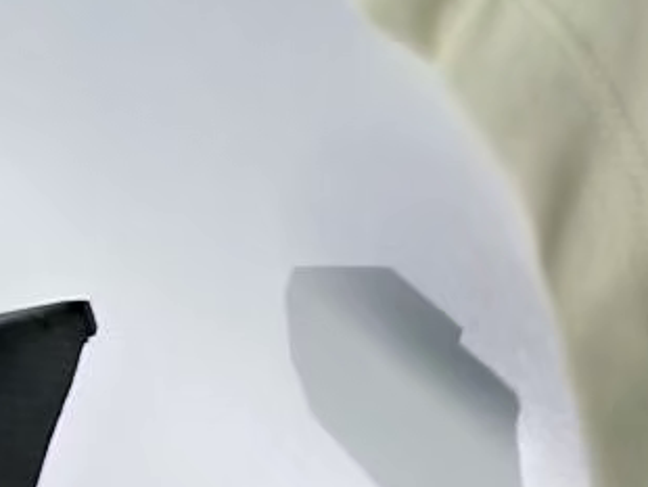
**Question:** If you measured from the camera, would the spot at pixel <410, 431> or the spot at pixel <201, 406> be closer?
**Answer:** spot at pixel <410, 431>

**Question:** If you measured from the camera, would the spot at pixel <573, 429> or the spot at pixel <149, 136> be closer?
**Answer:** spot at pixel <573, 429>

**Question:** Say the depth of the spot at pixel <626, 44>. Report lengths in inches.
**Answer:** 3.6

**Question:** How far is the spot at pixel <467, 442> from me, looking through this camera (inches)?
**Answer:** 4.2

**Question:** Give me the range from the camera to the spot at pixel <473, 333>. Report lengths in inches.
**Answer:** 4.3

